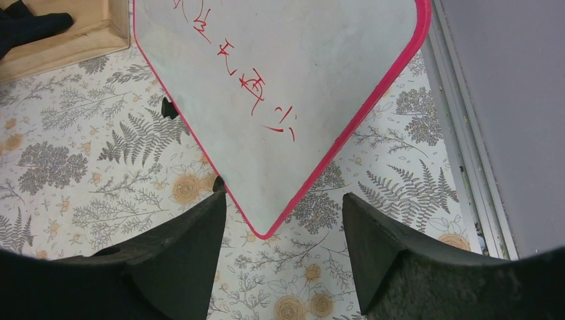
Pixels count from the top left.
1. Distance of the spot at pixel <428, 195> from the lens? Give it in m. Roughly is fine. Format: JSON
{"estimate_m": 0.37}
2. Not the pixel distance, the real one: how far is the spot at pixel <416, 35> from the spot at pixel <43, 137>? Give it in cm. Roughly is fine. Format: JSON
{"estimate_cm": 58}
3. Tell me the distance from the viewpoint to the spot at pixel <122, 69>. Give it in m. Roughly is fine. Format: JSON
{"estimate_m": 0.50}
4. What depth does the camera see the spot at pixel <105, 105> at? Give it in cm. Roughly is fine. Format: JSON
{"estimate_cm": 48}
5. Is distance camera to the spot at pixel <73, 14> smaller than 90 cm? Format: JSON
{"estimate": true}
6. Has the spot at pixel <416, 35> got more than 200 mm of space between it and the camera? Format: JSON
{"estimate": false}
